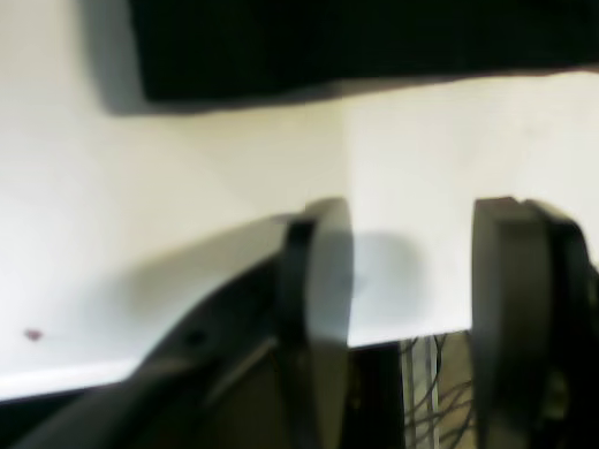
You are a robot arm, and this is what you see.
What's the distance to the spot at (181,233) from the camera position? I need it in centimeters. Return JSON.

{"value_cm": 11.5}

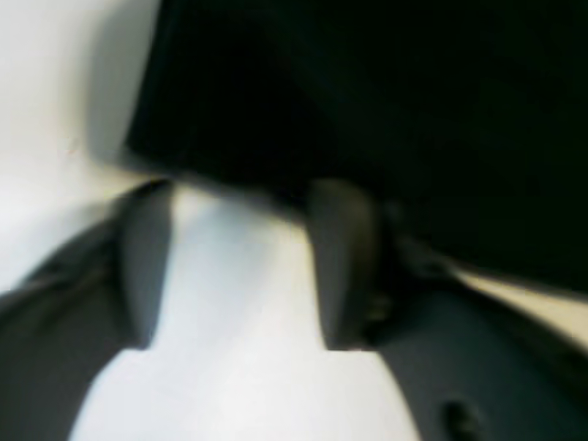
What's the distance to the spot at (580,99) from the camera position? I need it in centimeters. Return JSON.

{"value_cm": 16.3}

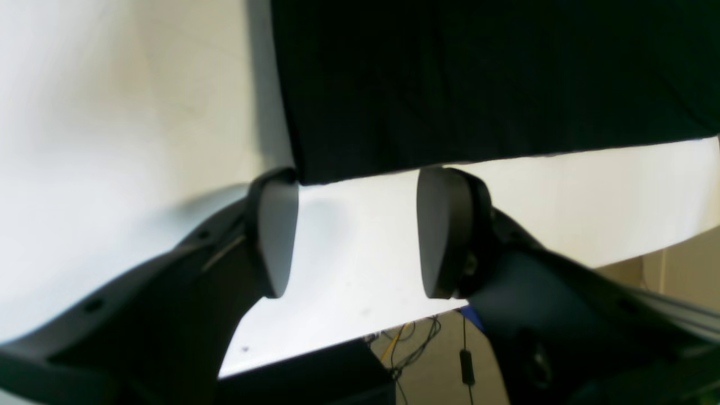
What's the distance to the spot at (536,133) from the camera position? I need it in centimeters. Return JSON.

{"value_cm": 17.5}

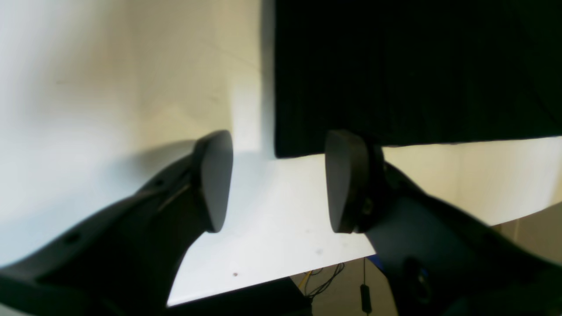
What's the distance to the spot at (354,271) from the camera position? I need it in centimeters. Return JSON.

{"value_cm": 101.6}

